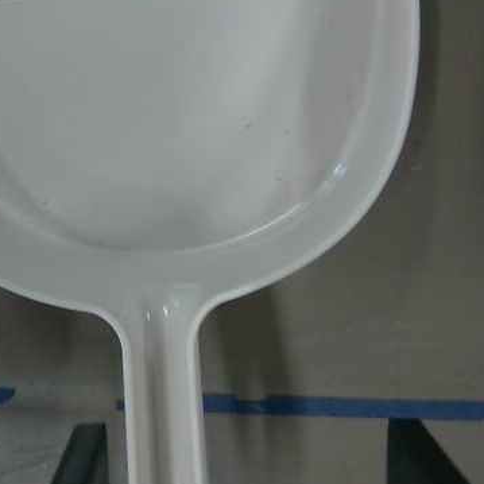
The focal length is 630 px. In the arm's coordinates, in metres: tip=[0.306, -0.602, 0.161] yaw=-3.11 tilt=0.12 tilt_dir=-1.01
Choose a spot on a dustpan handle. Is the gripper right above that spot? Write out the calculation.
Dustpan handle: at (166, 463)
Going straight down, the gripper lands at: (241, 335)
Error right in the picture: about -0.030 m
Error up in the picture: about -0.035 m
Picture right, in the arm's axes = (cos(yaw), sin(yaw)) = (cos(-3.11), sin(-3.11)) = (-1.000, -0.032)
Picture up, in the arm's axes = (-sin(yaw), cos(yaw)) = (0.032, -1.000)
Move = error right * picture right + error up * picture up = -0.030 * (-1.000, -0.032) + (-0.035) * (0.032, -1.000) = (0.029, 0.036) m
New position = tip + move = (0.306, -0.602) + (0.029, 0.036) = (0.335, -0.566) m
Length of the move = sqrt(0.029^2 + 0.036^2) = 0.046 m
Lined up (within 0.02 m)? 0.046 >= 0.02, so no
